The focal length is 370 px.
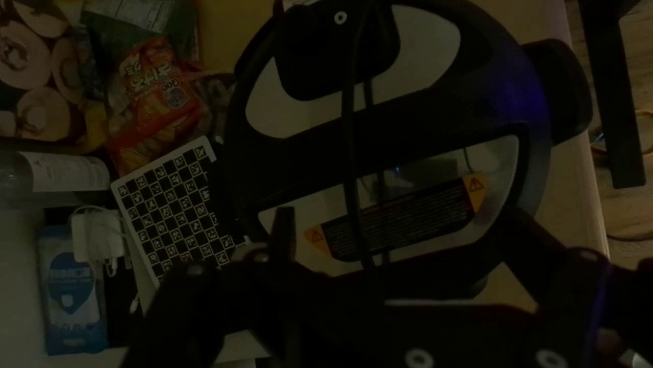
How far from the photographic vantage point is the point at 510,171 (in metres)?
0.258

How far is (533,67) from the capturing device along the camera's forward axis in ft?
0.866

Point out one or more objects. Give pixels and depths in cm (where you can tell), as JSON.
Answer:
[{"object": "lid handle", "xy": [428, 122], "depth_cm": 25.7}, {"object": "black-and-white checkered board", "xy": [168, 204], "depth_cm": 58.9}, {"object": "cable", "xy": [349, 154]}, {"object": "red snack bag", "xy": [155, 108], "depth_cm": 59.0}]

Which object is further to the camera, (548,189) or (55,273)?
(55,273)

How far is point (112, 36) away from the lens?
24.24 inches

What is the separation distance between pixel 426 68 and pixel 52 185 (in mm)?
541

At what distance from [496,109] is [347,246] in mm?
143

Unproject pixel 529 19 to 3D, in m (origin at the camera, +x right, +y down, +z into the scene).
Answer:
(0.263, -0.216, 0.491)

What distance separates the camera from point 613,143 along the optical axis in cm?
106.8

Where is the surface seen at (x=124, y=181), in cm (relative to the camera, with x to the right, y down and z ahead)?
(-33.0, -0.6, 60.6)

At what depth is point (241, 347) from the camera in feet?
1.844

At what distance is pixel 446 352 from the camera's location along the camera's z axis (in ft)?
0.261

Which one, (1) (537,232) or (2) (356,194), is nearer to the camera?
(1) (537,232)

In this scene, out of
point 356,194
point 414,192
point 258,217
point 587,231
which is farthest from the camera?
point 587,231

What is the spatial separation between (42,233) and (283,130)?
0.624 m

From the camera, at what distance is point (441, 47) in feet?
0.875

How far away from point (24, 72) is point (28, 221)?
0.264 metres

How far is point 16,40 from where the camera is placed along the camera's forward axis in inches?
22.53
